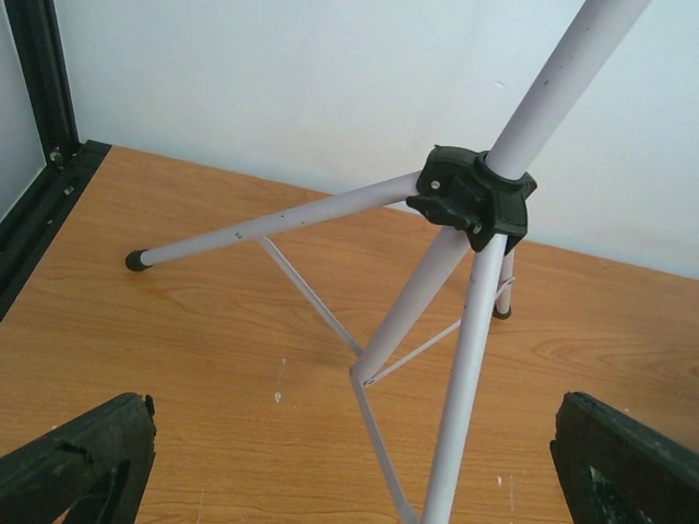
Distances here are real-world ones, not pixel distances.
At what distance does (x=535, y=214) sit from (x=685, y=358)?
27.0cm

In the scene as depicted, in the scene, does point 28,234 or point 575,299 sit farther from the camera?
point 575,299

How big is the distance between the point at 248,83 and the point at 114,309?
272 mm

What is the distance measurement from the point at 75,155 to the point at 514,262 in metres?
0.57

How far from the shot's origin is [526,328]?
50.7cm

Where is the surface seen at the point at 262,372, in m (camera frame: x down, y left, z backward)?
(0.095, 0.072, -0.370)

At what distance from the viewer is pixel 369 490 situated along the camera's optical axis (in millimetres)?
332

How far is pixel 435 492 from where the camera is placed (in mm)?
204

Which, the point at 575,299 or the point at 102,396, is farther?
the point at 575,299

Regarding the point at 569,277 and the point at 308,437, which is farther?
the point at 569,277

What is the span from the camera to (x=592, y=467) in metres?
0.08

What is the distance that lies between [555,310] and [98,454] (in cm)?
56.4

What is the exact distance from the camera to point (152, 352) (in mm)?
352

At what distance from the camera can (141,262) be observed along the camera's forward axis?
0.38 metres

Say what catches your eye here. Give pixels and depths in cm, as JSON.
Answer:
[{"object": "tripod hub", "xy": [472, 197], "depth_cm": 19.4}]

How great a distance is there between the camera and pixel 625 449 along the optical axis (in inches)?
2.72

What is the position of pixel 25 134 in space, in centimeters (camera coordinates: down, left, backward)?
(-13.8, 34.3, -45.2)

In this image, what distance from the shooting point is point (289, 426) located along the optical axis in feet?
1.14
